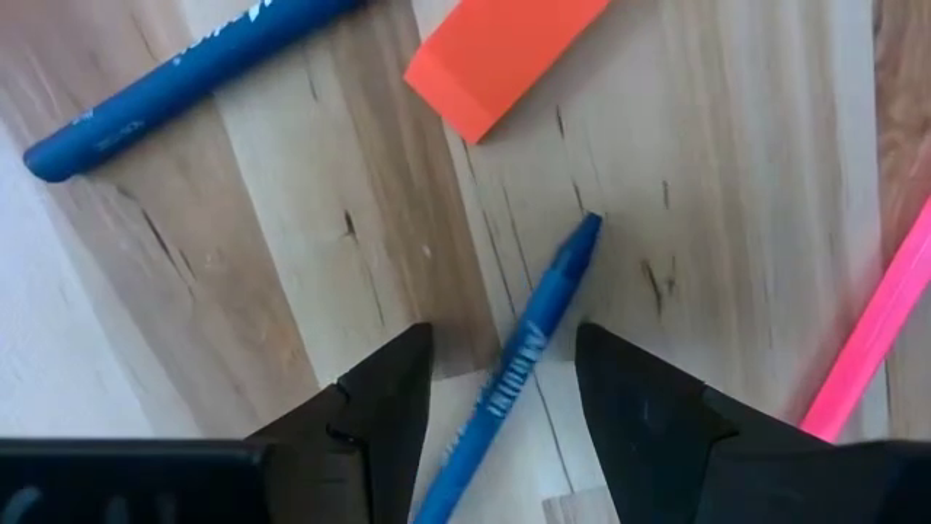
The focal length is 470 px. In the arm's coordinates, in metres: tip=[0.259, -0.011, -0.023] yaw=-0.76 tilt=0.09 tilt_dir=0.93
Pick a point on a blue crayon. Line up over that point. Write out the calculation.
Blue crayon: at (527, 357)
Going straight down, the gripper lands at: (512, 348)
Gap right in the image ~ 0.002 m
Gap up in the image ~ 0.001 m
Image right, in the arm's axes = (cos(yaw), sin(yaw)) = (cos(-0.76), sin(-0.76)) = (0.725, -0.689)
Image up, in the arm's axes = (-sin(yaw), cos(yaw)) = (0.689, 0.725)
Move = gap right * image right + gap up * image up = 0.002 * (0.725, -0.689) + 0.001 * (0.689, 0.725) = (0.002, -0.001) m
Goal = tip + move = (0.259, -0.011) + (0.002, -0.001) = (0.261, -0.012) m
Distance to move = sqrt(0.002**2 + (-0.001)**2) = 0.002 m
Lined up before the move (within 0.02 m)? 0.002 < 0.02, so yes
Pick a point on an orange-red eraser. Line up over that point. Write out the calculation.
Orange-red eraser: at (502, 63)
Going straight down, the gripper lands at: (512, 348)
Gap right in the image ~ -0.004 m
Gap up in the image ~ 0.061 m
Image right, in the arm's axes = (cos(yaw), sin(yaw)) = (cos(-0.76), sin(-0.76)) = (0.725, -0.689)
Image up, in the arm's axes = (-sin(yaw), cos(yaw)) = (0.689, 0.725)
Move = gap right * image right + gap up * image up = -0.004 * (0.725, -0.689) + 0.061 * (0.689, 0.725) = (0.039, 0.047) m
Goal = tip + move = (0.259, -0.011) + (0.039, 0.047) = (0.298, 0.036) m
Distance to move = sqrt(0.039**2 + 0.047**2) = 0.061 m
Lined up before the move (within 0.02 m)? 0.061 >= 0.02, so no
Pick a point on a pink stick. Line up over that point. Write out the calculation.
Pink stick: at (869, 323)
Going straight down, the gripper lands at: (512, 348)
Gap right in the image ~ 0.079 m
Gap up in the image ~ 0.007 m
Image right, in the arm's axes = (cos(yaw), sin(yaw)) = (cos(-0.76), sin(-0.76)) = (0.725, -0.689)
Image up, in the arm's axes = (-sin(yaw), cos(yaw)) = (0.689, 0.725)
Move = gap right * image right + gap up * image up = 0.079 * (0.725, -0.689) + 0.007 * (0.689, 0.725) = (0.062, -0.049) m
Goal = tip + move = (0.259, -0.011) + (0.062, -0.049) = (0.321, -0.060) m
Distance to move = sqrt(0.062**2 + (-0.049)**2) = 0.079 m
Lined up before the move (within 0.02 m)? 0.079 >= 0.02, so no
